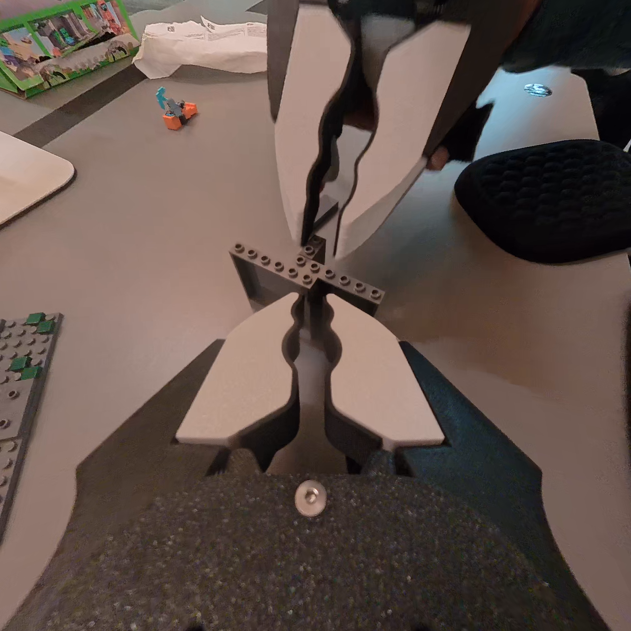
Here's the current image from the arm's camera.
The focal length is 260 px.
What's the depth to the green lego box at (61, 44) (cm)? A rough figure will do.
The camera is 33 cm from the green lego box at (61, 44).
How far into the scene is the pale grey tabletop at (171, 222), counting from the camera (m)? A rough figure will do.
Close to 0.23 m.
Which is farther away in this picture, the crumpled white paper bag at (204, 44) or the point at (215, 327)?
Looks like the crumpled white paper bag at (204, 44).
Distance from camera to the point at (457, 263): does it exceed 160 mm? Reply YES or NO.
YES.
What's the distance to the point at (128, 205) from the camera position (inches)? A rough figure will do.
Close to 9 in.
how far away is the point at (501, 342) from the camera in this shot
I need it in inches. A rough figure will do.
7 in or so.
